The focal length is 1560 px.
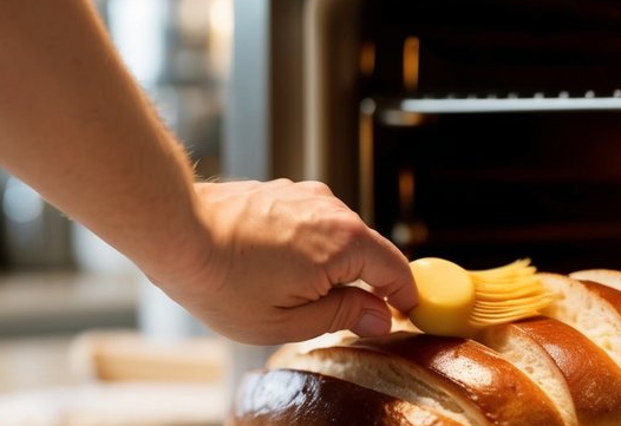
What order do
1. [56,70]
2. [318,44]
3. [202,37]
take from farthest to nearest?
[202,37], [318,44], [56,70]

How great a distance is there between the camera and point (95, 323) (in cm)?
307

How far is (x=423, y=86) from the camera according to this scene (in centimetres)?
139

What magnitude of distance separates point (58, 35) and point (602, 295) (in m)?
0.45

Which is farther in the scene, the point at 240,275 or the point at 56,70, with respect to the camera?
the point at 240,275

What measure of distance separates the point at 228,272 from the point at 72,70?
7.5 inches

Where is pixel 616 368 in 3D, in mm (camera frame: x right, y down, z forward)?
(197, 100, 992)

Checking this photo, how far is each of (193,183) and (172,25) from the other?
8.12 feet

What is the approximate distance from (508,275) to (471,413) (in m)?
0.13

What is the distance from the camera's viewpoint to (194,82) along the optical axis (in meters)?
3.37

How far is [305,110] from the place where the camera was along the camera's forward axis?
4.37ft

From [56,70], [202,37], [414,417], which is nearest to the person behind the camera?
[56,70]

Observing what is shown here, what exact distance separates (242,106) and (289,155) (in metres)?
0.06

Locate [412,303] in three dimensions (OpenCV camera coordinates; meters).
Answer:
(0.07, 0.06, 0.99)

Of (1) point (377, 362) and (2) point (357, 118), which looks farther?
(2) point (357, 118)

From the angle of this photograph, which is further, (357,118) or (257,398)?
(357,118)

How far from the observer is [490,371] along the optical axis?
953mm

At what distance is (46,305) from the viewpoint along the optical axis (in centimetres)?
298

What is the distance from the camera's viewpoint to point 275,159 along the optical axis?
132cm

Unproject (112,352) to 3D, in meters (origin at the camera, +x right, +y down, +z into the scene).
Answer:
(-0.21, 0.15, 1.71)

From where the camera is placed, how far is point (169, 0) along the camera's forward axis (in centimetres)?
332

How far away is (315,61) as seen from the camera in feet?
4.35

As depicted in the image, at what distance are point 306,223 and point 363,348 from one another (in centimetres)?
11
